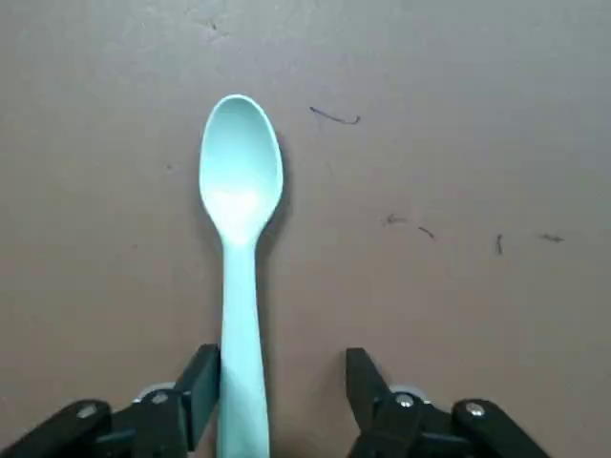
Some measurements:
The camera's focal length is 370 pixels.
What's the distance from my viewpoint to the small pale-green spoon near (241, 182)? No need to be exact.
Maybe 14 centimetres.
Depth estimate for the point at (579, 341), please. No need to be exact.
Its depth is about 14 centimetres.
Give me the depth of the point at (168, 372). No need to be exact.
16 centimetres.
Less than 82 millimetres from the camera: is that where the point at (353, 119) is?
No.
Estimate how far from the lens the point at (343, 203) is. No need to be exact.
Estimated at 15 centimetres.
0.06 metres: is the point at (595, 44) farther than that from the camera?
Yes.
